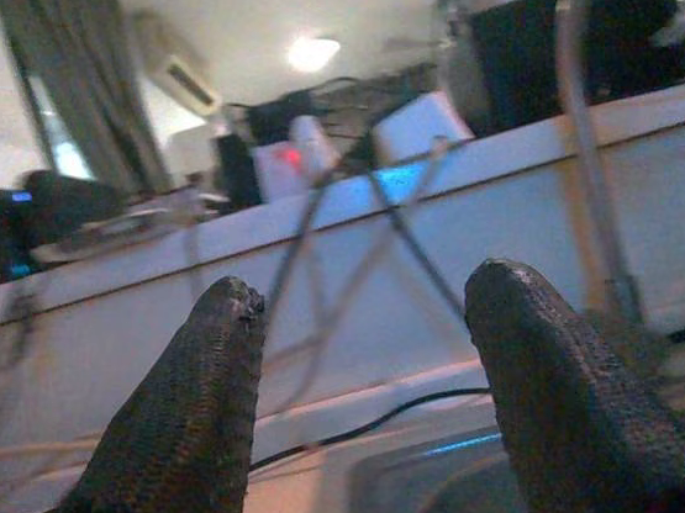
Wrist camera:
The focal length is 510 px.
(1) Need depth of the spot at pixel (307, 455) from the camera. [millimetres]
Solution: 462 mm
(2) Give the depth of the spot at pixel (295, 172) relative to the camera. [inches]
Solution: 19.7 in
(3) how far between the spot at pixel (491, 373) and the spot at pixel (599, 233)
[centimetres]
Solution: 37.8 cm
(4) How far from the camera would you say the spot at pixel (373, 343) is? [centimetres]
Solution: 47.7 cm
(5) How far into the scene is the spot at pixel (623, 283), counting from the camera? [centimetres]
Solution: 41.8 cm
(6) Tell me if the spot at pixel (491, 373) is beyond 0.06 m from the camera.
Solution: yes
